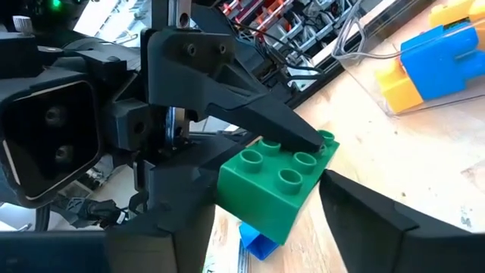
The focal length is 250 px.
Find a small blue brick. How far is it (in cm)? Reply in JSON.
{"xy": [260, 246], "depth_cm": 29.1}
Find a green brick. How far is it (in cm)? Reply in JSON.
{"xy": [270, 175], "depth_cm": 9.1}
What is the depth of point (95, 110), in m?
0.12
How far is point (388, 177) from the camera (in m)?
0.25
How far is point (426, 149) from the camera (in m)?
0.24
